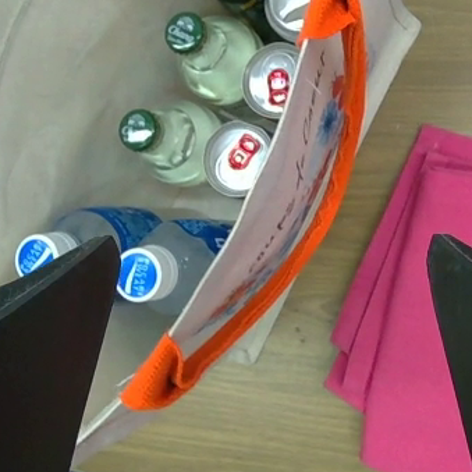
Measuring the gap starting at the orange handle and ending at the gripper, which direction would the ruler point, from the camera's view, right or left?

right

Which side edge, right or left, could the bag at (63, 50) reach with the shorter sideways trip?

left

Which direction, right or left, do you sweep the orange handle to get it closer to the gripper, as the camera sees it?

right

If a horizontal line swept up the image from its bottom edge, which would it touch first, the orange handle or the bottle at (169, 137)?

the orange handle

